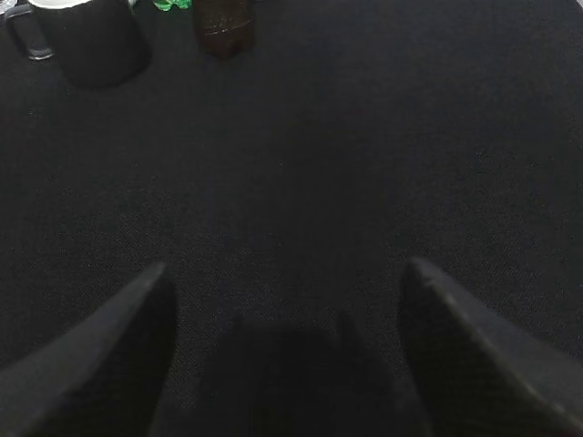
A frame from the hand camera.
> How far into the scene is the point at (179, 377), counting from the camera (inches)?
7.9 inches.
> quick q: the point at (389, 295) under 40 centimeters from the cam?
Yes.
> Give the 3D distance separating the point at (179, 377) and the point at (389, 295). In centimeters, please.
10.4 centimeters.
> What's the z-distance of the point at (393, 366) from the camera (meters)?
0.197 meters.
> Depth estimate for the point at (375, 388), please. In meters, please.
0.192 meters.
